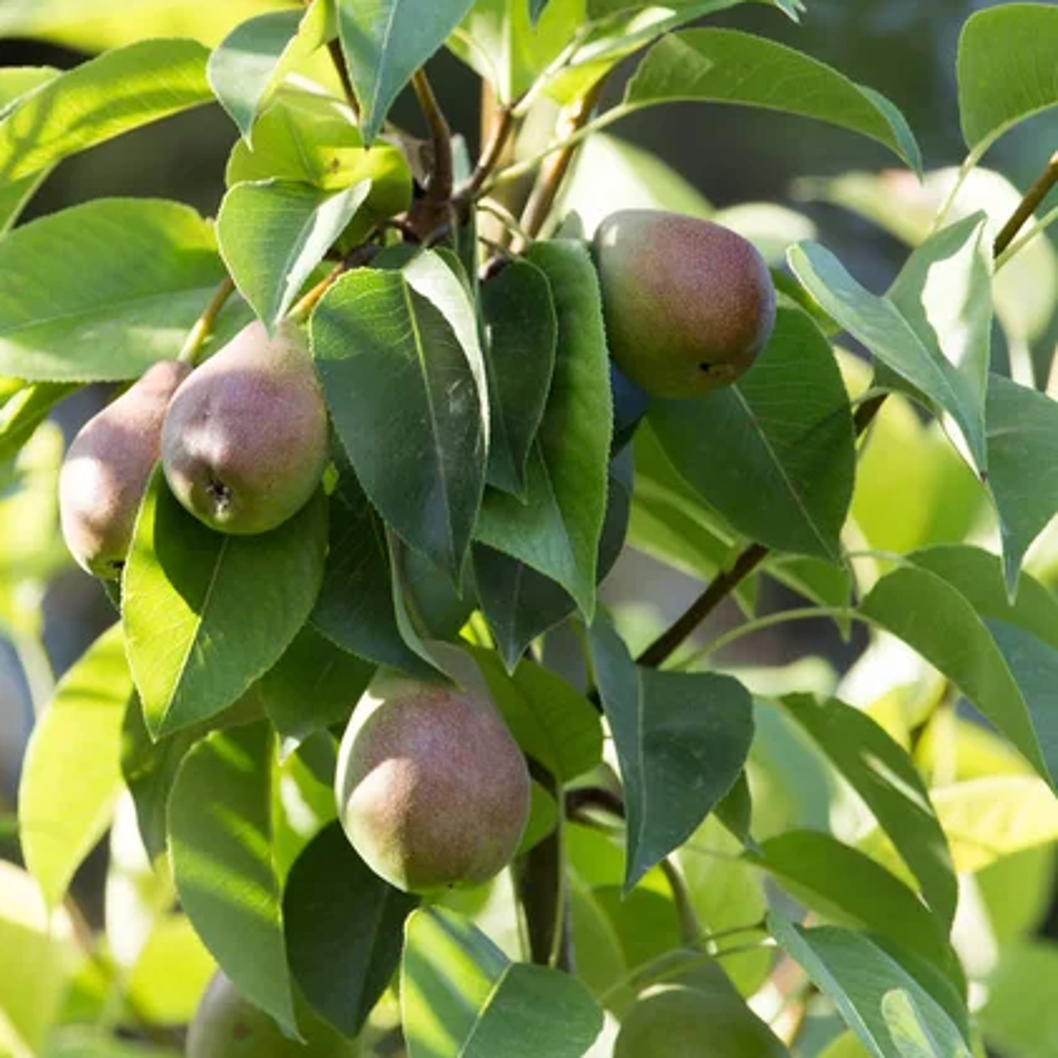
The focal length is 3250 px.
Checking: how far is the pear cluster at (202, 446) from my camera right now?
32.3 inches
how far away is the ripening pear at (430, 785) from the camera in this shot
33.0 inches
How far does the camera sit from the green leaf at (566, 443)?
33.3 inches
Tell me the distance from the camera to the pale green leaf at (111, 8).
39.4 inches
